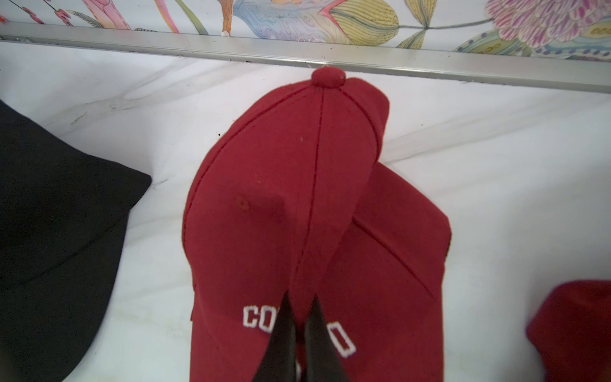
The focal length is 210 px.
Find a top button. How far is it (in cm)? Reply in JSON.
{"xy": [323, 80], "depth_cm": 9.4}
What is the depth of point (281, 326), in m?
0.06
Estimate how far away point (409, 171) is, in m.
0.16
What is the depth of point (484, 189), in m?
0.15
